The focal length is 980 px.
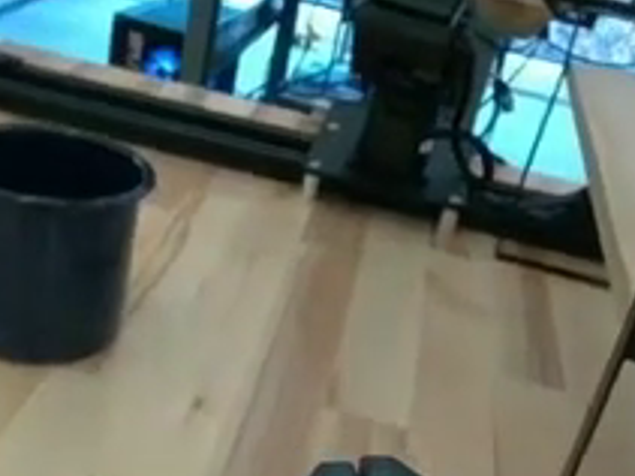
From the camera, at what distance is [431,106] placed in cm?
73.6

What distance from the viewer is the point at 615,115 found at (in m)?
0.552

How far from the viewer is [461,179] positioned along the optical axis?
0.778 meters

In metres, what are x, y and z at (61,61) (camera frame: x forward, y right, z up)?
(0.910, -0.238, 0.161)

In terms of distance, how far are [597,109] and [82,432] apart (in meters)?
0.324

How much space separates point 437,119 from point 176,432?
0.382 metres

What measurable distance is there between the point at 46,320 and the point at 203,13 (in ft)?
5.866

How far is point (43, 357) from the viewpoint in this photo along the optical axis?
0.466m

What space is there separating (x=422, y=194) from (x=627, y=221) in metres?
0.361

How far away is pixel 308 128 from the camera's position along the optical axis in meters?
0.860

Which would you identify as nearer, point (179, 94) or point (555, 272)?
point (555, 272)

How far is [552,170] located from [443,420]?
42.6cm

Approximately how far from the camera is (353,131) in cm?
82.9

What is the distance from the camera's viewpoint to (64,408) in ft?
1.442

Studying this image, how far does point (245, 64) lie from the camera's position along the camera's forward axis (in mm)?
3284

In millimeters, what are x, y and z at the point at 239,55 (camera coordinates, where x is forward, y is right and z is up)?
(2927, -235, 529)

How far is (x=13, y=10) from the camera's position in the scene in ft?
13.566

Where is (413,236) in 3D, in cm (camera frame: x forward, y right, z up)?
(72.5, 6.9, 0.0)

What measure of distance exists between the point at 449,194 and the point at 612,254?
394 mm
